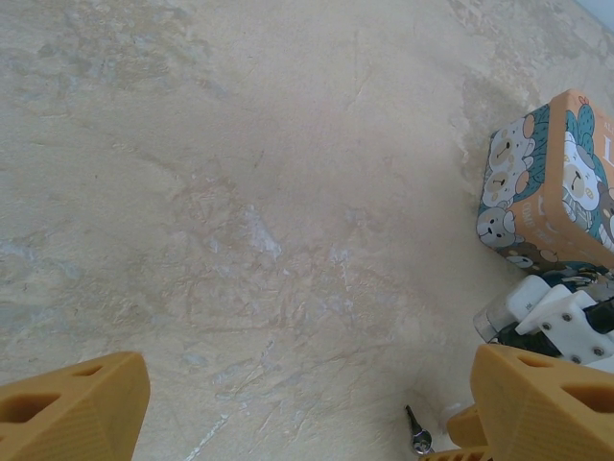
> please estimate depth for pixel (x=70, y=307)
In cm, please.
approx. 17.4 centimeters
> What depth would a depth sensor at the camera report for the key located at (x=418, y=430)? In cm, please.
approx. 23.7 centimeters
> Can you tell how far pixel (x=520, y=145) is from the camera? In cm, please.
approx. 31.5 centimeters
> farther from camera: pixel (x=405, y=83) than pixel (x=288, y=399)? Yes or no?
yes
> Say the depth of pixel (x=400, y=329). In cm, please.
approx. 25.4 centimeters
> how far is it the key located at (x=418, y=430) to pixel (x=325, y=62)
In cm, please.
approx. 26.6 centimeters
